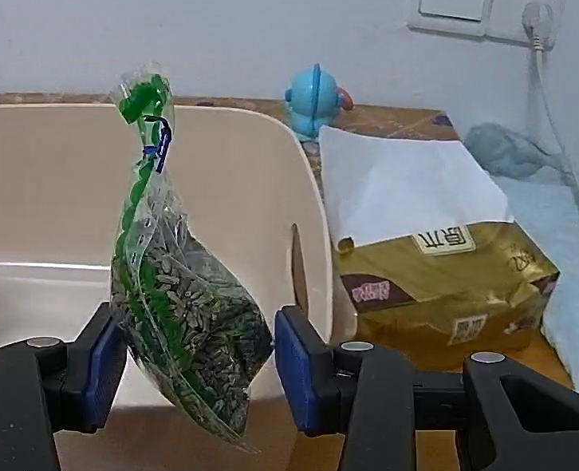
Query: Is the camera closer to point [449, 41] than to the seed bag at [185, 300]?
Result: No.
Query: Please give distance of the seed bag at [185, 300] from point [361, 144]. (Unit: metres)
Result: 0.257 metres.
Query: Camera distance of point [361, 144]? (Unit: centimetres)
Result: 36.2 centimetres.
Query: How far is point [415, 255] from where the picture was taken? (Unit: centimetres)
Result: 31.6 centimetres.
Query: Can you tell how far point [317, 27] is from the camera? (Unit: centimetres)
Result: 57.1 centimetres.
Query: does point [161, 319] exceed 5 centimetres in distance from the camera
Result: Yes.
